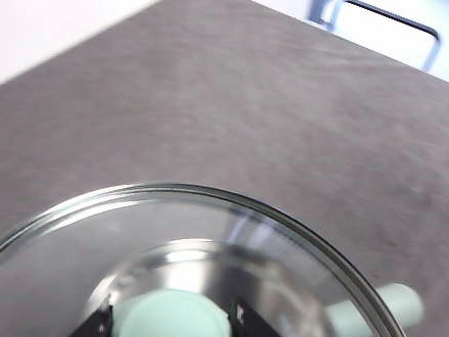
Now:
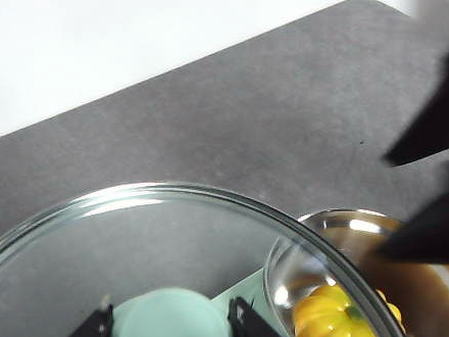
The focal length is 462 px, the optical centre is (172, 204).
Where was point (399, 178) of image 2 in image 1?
[255, 173]
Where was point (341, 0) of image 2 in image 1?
out of view
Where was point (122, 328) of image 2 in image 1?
moved
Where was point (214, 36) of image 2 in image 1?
[38, 43]
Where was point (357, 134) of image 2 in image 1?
[207, 132]
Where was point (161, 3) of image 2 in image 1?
out of view
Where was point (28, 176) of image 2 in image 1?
out of view
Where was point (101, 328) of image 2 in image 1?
on the gripper
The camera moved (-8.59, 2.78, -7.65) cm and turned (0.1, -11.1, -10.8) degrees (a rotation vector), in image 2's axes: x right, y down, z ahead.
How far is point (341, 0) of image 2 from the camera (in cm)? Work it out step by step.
Same point in image 1: out of view, so can't triangulate
Depth by eye ≈ 92.7 cm
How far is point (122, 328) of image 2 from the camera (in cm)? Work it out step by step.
Same point in image 1: it moved, so can't triangulate
Depth by eye ≈ 10.5 cm
